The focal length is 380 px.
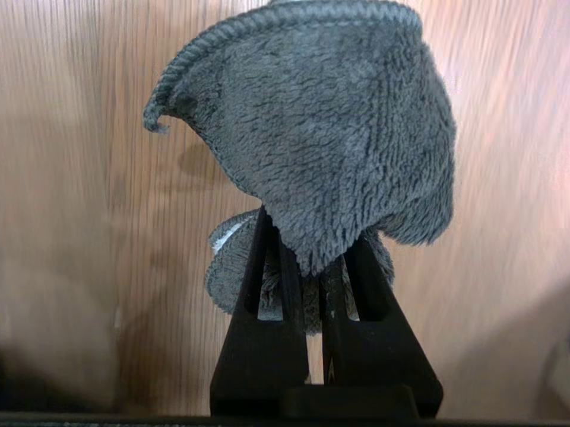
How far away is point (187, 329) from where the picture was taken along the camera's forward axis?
0.532 meters

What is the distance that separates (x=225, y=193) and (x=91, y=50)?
0.673ft

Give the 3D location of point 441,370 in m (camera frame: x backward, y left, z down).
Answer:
(-0.541, -0.220, 0.222)

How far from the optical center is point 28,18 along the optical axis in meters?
0.360

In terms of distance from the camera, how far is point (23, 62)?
0.374m

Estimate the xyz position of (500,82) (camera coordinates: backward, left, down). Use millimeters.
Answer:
(-418, -232, -142)

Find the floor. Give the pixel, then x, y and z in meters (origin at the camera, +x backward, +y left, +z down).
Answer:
(10,177), at (-0.416, 0.307, -0.041)

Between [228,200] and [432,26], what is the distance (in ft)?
0.955

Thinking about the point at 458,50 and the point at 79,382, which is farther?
the point at 79,382

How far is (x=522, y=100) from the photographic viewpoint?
421 mm

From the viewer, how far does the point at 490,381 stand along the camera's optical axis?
549mm

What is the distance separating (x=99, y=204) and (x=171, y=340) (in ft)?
0.722

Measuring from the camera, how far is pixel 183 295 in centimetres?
51.0

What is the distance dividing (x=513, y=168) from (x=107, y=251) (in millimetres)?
493

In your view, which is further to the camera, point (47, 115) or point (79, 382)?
point (79, 382)

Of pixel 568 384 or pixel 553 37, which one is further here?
pixel 568 384

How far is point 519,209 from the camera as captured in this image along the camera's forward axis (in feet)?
1.510

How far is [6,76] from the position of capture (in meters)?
0.376

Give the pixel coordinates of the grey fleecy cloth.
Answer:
(325, 130)
